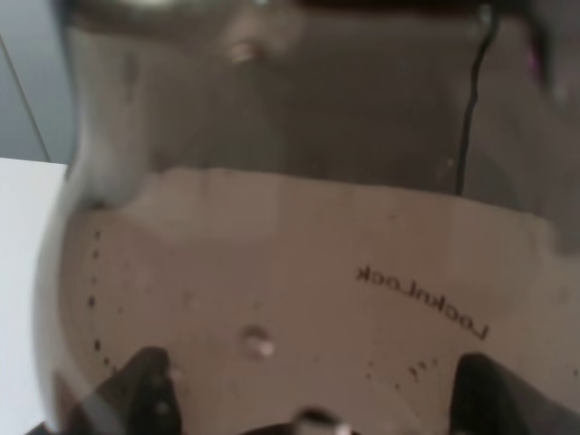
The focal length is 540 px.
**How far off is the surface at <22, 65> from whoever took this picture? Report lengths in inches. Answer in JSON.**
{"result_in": 18.3}

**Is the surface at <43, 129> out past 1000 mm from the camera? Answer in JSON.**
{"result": false}

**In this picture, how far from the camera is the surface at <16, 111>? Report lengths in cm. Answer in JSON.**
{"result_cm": 49.8}

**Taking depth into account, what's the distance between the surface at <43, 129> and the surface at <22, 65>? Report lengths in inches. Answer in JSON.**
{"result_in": 2.5}

